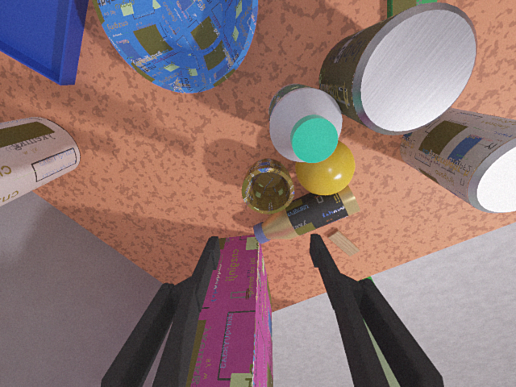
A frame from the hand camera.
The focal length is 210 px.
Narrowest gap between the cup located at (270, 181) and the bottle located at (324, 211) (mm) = 16
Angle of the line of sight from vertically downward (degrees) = 30
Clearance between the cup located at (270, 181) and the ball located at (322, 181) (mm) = 7
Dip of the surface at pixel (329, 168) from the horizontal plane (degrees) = 21
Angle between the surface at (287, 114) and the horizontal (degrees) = 57
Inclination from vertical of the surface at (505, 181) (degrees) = 90
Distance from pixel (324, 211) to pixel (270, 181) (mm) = 82
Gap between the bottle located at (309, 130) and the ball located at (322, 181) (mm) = 5
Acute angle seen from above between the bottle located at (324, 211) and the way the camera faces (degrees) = 56
